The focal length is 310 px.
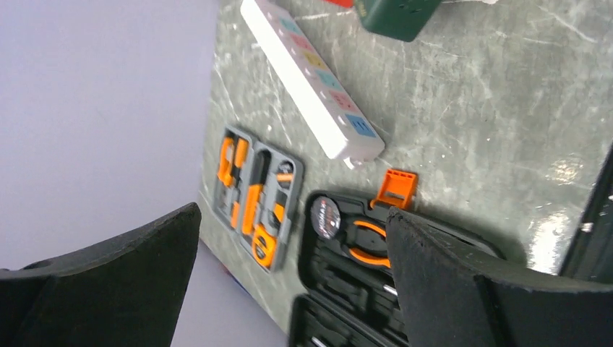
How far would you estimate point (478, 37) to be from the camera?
289 mm

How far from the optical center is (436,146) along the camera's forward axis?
1.057 ft

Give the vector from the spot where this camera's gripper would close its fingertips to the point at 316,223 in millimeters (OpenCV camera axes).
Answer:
(20, 47, 272)

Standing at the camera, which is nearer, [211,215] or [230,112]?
[230,112]

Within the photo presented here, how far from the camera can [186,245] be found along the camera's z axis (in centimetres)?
12.9

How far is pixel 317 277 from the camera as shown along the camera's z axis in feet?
1.457

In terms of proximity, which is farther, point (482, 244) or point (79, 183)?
point (79, 183)

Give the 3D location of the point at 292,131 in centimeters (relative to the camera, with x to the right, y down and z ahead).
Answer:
(-2.1, -7.0, 50.1)

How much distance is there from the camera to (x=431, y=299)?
95 millimetres

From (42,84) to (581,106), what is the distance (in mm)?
746

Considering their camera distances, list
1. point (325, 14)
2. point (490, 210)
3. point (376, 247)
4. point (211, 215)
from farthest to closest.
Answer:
point (211, 215), point (325, 14), point (376, 247), point (490, 210)

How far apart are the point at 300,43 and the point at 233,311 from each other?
1.644 ft

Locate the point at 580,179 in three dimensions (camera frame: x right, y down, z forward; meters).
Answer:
(0.211, 0.003, 0.236)

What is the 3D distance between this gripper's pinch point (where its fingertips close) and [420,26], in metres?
0.217

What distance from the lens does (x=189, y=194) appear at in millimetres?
786

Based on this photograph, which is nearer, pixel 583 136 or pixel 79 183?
pixel 583 136

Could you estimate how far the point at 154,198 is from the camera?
2.397 ft

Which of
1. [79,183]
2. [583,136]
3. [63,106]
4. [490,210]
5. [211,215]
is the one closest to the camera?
[583,136]

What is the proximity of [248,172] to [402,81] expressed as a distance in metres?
0.314

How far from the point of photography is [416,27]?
0.883 ft

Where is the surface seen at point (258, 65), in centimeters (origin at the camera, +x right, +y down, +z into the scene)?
(-8.7, -20.2, 57.4)

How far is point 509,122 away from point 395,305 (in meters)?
0.219

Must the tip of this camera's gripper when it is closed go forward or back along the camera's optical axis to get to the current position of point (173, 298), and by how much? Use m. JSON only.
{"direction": "back", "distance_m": 0.032}

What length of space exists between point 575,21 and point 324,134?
224 millimetres

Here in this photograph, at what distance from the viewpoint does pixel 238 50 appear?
631 mm

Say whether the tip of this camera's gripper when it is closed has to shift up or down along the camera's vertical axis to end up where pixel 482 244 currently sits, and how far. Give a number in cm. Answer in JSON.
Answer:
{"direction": "down", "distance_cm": 4.1}

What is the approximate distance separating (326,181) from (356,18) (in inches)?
8.57
